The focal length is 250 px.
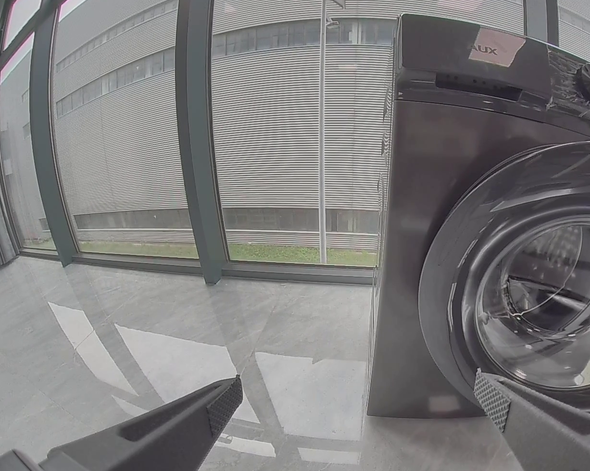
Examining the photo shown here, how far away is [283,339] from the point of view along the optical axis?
2.875ft

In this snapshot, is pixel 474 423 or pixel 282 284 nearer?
pixel 474 423

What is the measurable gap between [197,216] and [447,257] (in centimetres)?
110.2

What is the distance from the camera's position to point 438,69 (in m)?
0.241

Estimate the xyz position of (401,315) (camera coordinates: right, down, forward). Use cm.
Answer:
(18.0, 13.9, 39.0)

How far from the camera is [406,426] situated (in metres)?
0.495

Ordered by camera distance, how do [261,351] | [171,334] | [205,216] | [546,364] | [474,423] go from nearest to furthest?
[546,364]
[474,423]
[261,351]
[171,334]
[205,216]

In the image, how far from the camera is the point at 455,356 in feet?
1.187

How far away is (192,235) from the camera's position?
4.552ft

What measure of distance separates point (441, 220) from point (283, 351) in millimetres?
708

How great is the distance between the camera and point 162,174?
129.5 centimetres

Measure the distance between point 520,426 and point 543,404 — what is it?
0.011 metres

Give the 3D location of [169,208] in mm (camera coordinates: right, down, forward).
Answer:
(-694, -155, 1362)

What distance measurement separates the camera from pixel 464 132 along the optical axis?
26.5cm

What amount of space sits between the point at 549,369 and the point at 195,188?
4.555ft

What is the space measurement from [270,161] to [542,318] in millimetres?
1135

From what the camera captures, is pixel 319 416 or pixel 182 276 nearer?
pixel 319 416

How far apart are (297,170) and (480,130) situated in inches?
35.83

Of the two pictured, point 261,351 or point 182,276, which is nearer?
point 261,351

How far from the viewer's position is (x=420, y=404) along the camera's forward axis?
18.41 inches

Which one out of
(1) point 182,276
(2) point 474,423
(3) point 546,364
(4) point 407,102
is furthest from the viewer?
(1) point 182,276

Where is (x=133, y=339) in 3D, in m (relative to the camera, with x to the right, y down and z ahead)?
(-0.681, 0.404, 0.924)

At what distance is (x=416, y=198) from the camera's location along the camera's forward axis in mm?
319
